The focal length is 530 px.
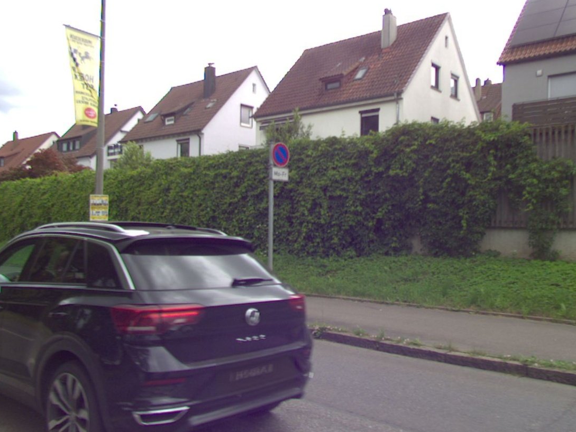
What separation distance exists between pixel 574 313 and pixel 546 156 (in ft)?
12.3

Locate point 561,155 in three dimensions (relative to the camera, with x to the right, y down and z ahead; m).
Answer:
(5.37, -1.15, 10.21)

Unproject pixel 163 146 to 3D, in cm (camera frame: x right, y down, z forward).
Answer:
(-892, -487, 3827)

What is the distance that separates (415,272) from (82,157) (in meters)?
40.3

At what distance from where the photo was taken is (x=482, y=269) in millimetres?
10385

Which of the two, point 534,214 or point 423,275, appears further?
point 423,275

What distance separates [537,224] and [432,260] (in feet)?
7.54

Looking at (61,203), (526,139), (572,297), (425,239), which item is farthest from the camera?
(61,203)

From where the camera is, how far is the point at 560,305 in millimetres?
8103

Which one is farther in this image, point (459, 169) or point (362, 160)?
point (362, 160)

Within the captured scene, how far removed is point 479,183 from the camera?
1095 centimetres

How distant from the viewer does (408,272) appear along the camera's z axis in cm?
1210

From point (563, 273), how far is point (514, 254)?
153 cm

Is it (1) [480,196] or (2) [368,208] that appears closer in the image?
(1) [480,196]

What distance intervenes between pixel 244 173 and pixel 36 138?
5589cm

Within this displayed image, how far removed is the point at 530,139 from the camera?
10.4m

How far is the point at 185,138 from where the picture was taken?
36.4 metres

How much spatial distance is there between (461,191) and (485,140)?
1.26 meters

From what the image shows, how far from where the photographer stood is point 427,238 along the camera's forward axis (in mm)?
11881

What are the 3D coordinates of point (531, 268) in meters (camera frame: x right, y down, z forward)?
(4.66, 0.98, 9.97)

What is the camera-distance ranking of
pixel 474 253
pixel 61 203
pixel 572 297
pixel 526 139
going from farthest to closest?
pixel 61 203 > pixel 474 253 > pixel 526 139 > pixel 572 297

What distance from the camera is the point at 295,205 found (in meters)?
14.2

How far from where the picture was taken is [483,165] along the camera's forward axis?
1095cm
